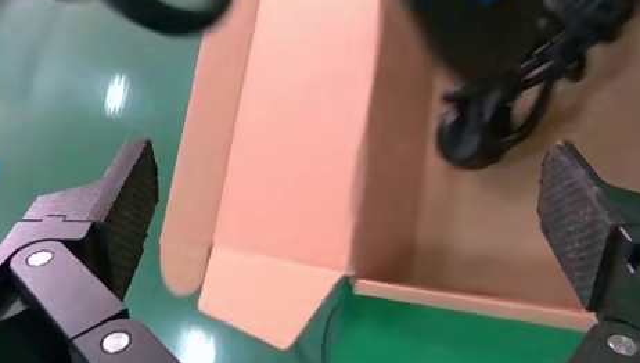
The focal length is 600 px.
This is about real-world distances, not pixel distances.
Let me check the distance from the spot at (567, 238) to the spot at (291, 117).
10 in

Calculate the distance from the box at (305, 108) to the spot at (608, 331).
12 in

What's the distance to the spot at (608, 331) from the camera position?
3 in

Please identify which of the spot at (304, 171) and the spot at (256, 28) is nearest the camera.
the spot at (304, 171)

Measure how far the spot at (304, 171) and the spot at (256, 28) are from each other.
5 in

Quick one: depth of the box at (305, 108)?
15 in

